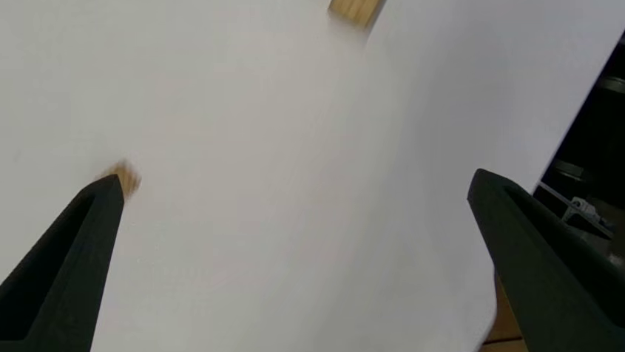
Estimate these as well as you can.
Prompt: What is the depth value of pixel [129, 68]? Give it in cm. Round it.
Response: Approximately 38 centimetres.

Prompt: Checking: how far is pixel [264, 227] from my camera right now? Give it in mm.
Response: It's 406 millimetres away.

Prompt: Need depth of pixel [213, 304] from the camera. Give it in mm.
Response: Roughly 426 millimetres.

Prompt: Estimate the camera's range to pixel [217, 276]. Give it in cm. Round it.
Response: The camera is 42 centimetres from pixel [217, 276].

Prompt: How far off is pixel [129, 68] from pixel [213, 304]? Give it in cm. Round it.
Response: It comes to 22 centimetres.

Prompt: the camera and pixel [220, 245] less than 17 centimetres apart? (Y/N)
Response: N

